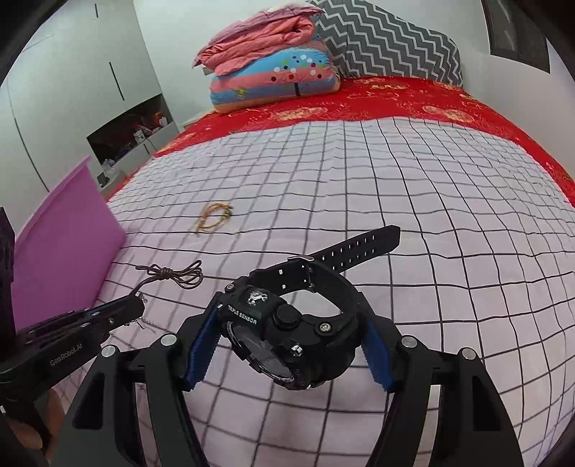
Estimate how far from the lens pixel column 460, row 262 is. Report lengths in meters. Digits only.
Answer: 0.189
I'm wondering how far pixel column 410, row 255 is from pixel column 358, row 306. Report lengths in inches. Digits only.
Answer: 5.9
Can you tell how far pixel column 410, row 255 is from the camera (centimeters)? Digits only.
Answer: 21.1
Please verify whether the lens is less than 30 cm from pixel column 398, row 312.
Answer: yes
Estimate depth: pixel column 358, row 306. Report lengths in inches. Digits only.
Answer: 3.9
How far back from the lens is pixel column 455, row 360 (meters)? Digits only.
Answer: 0.061
